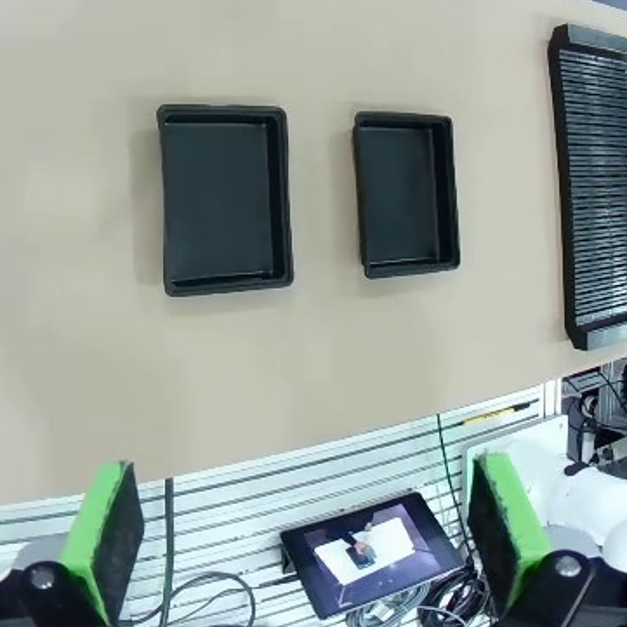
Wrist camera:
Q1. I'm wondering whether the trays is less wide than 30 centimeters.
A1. Yes.

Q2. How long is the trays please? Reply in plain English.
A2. Probably 19.1 centimeters.

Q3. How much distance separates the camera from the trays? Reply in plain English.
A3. Looks like 65.3 centimeters.

